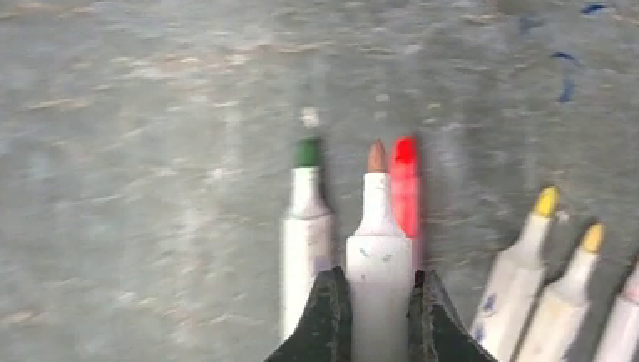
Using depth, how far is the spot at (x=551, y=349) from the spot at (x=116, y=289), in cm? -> about 12.6 cm
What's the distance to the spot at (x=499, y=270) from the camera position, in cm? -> about 19.0 cm
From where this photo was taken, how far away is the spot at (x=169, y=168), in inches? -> about 8.2 in
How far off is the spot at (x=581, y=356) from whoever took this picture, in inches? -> about 7.5 in
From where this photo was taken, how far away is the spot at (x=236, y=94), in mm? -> about 200 mm
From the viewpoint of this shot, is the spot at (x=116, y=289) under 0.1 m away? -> no
